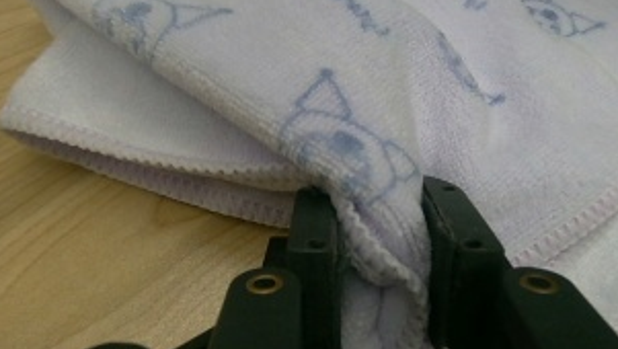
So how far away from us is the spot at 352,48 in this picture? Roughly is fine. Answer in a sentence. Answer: In this image, the depth of the spot at 352,48 is roughly 10 centimetres.
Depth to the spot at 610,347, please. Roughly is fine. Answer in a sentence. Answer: Along the camera's viewing axis, the spot at 610,347 is 5 centimetres out.
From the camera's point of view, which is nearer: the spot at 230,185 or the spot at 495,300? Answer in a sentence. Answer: Depth-wise, of the spot at 230,185 and the spot at 495,300, the nearer is the spot at 495,300.
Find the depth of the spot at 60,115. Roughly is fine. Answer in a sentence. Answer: The spot at 60,115 appears at a camera distance of 9 centimetres.
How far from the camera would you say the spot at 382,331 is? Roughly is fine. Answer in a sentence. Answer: From where the picture was taken, the spot at 382,331 is about 9 centimetres away.
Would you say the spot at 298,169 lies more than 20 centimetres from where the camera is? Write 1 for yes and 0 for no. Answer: 0
